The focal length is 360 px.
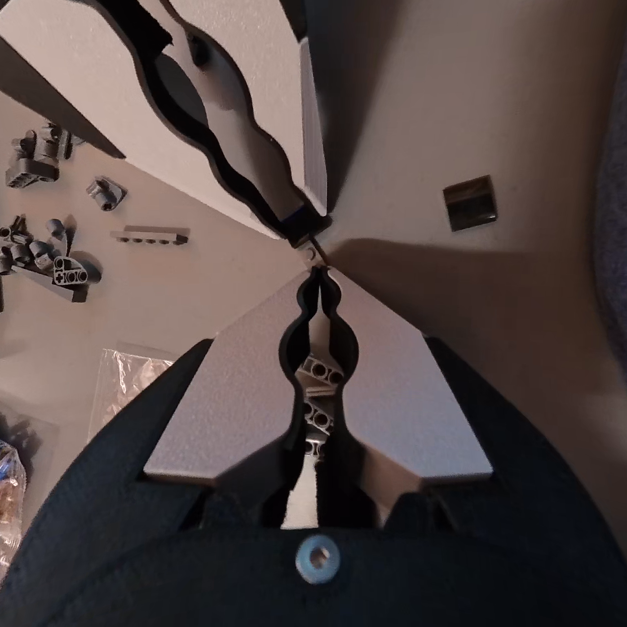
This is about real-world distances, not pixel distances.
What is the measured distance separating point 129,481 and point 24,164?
207 millimetres

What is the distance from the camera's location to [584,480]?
0.129 meters

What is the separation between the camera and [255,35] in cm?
9.6

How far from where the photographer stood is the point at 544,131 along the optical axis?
13.1 cm

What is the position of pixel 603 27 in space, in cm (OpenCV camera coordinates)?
(10.3, -10.1, 12.5)

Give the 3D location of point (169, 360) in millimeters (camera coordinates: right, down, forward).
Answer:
(-72, 24, 184)

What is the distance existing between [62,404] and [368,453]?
0.677 ft

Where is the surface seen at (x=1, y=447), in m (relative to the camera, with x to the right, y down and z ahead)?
(-0.169, 0.073, 0.201)

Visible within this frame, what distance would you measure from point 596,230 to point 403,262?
6.4 centimetres

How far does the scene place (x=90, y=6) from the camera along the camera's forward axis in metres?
0.088

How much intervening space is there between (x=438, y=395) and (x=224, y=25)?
0.107 meters

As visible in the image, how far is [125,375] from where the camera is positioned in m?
0.189

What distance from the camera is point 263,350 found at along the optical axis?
0.302 ft

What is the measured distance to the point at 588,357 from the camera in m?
0.129

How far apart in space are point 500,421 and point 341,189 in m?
0.115

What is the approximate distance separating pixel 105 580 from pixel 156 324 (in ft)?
0.494

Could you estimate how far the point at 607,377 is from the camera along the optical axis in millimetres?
127

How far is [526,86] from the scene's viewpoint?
0.436 feet
